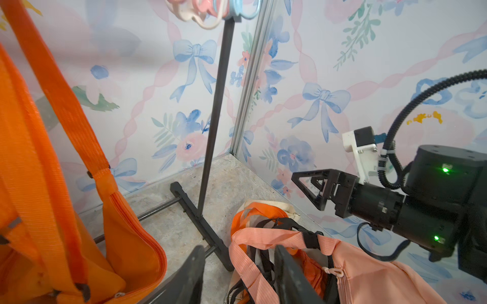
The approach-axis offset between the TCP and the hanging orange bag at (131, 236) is 14.4 centimetres.
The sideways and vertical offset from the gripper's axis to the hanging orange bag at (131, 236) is 19.1 centimetres left and 16.7 centimetres down.
